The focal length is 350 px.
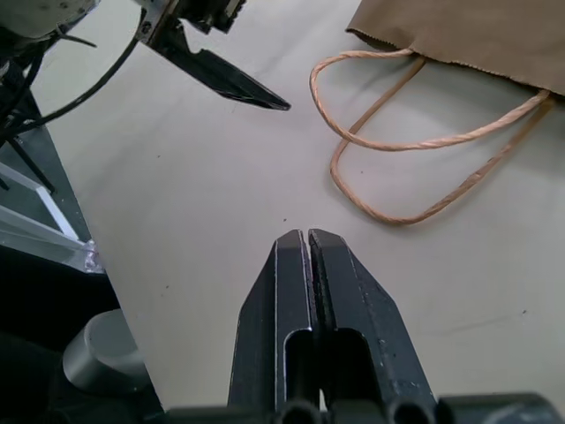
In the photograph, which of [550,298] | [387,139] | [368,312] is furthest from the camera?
[387,139]

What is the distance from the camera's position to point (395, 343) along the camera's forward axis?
0.200ft

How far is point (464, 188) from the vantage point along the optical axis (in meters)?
0.155

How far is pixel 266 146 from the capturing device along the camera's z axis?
222 millimetres

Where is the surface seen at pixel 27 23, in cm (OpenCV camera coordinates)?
(-15.1, -11.4, 20.9)

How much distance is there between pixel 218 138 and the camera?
0.247 meters

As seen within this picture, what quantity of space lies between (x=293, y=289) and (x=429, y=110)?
154 mm

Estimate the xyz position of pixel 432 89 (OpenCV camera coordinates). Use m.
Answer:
(0.084, -0.067, 0.189)

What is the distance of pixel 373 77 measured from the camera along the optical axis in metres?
0.212

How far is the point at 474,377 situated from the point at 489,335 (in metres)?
0.016

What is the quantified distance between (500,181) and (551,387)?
0.080 metres

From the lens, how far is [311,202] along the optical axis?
187 millimetres

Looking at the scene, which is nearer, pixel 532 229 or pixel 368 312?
pixel 368 312

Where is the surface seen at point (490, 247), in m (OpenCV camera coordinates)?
(0.086, 0.014, 0.140)

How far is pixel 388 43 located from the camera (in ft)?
0.721

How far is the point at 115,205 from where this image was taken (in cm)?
26.5

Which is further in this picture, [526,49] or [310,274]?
[526,49]

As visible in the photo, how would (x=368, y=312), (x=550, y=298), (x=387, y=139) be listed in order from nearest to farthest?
(x=368, y=312)
(x=550, y=298)
(x=387, y=139)

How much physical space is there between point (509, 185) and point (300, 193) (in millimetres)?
98

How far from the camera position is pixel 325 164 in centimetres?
19.6

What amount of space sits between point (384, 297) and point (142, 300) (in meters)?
0.175

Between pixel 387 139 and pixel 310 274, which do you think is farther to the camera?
pixel 387 139

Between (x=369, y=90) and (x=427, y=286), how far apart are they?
0.402 feet
